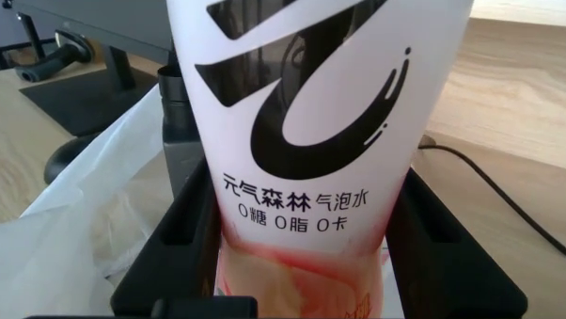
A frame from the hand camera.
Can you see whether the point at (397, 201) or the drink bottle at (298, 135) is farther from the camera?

the point at (397, 201)

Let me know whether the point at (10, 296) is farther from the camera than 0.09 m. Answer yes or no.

yes

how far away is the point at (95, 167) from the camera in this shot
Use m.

0.210 m

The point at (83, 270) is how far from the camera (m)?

0.200 m

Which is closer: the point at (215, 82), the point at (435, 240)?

the point at (215, 82)

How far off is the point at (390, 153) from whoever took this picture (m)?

0.070 m

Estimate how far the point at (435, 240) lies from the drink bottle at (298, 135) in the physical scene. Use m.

0.050 m

